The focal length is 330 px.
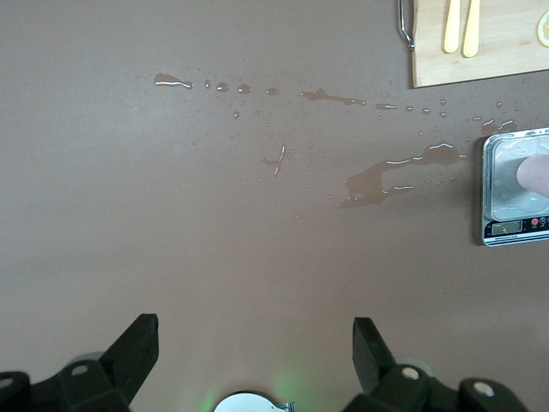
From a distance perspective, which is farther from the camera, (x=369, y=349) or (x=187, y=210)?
(x=187, y=210)

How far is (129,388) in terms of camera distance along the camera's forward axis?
0.12 metres

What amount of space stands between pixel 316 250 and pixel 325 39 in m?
0.36

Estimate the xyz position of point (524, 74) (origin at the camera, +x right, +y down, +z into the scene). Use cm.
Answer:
(41.6, -22.8, 55.5)

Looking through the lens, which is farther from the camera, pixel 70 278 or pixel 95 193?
pixel 70 278

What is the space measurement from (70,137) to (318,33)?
0.46 m

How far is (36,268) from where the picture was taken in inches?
24.87

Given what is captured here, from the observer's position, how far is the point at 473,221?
620mm

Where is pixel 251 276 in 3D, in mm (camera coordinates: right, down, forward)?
(-49, 129, 643)

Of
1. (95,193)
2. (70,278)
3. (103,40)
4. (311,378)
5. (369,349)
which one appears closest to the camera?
(369,349)

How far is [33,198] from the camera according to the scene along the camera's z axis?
598mm

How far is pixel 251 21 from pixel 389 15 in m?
0.22

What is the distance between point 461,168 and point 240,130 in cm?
40.1

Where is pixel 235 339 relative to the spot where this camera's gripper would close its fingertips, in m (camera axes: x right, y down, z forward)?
(-0.075, 0.202, 0.512)

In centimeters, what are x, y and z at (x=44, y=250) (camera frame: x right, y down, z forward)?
(-44.0, 7.6, 62.3)

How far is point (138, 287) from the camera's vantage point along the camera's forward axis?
2.116 feet

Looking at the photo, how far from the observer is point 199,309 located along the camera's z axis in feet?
2.16

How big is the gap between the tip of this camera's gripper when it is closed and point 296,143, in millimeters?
455

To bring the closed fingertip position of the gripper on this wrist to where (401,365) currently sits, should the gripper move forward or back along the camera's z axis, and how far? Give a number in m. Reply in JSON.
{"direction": "back", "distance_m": 0.054}

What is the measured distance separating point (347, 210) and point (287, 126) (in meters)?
0.19

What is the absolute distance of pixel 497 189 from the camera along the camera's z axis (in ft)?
1.86

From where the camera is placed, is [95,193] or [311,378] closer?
[95,193]

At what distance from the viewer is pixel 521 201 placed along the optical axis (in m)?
0.57

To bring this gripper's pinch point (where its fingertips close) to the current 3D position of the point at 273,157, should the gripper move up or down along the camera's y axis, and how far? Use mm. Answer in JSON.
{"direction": "up", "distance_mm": 154}

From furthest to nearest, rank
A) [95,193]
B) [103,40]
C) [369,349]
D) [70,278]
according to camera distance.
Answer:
[70,278], [95,193], [103,40], [369,349]

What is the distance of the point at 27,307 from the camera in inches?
25.67

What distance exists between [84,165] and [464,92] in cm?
67.2
